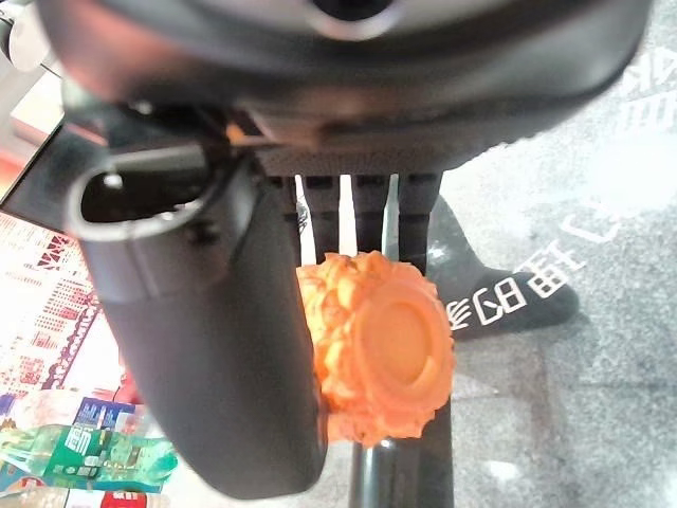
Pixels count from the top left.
(1) What's the camera's distance to point (368, 399) (centimeters)?
Solution: About 8.6 centimeters.
(2) Looking at this photo, what's the depth of point (246, 478) (centimeters)?
Solution: About 7.5 centimeters.
(3) How far away from the viewer does point (319, 360) sit (centimeters)?
Solution: About 8.5 centimeters.
